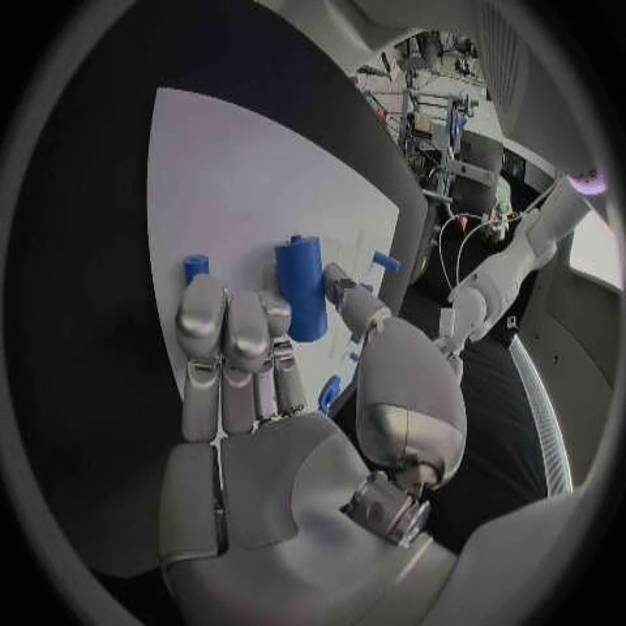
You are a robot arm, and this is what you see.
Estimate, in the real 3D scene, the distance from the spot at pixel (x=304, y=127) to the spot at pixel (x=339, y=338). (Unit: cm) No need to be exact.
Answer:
22 cm
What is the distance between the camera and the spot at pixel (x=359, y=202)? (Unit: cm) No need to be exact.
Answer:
19 cm
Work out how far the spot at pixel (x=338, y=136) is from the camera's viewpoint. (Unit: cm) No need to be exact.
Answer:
14 cm
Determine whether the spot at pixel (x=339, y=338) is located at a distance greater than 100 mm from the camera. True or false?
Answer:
true
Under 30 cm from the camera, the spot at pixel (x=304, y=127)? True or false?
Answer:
true
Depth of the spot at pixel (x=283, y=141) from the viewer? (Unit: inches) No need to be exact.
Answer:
4 in
